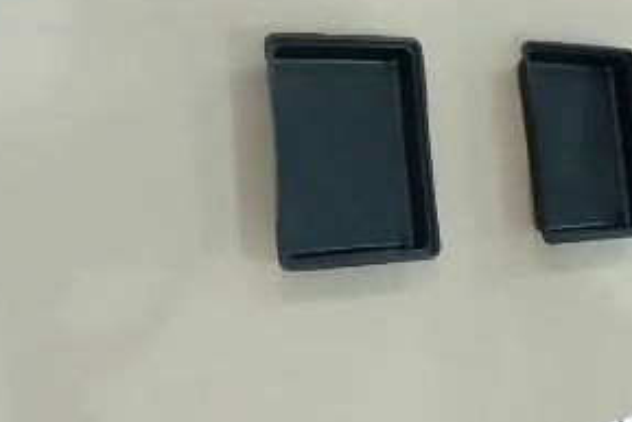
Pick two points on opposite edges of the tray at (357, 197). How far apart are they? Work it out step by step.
Real span ~ 12.8 cm
Opposite edges: (276, 153), (426, 144)
Span in the image = sqrt((426 - 276)**2 + (153 - 144)**2) = 150 px
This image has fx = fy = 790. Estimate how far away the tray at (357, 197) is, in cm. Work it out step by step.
Depth = focal length * real span / span in the image = 790 * 12.8 / 150 = 67.4 cm
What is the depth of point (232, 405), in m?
0.609
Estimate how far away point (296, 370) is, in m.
0.633
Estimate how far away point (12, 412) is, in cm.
53.4
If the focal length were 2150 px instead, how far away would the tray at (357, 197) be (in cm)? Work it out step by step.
Depth = focal length * real span / span in the image = 2150 * 12.8 / 150 = 183.5 cm
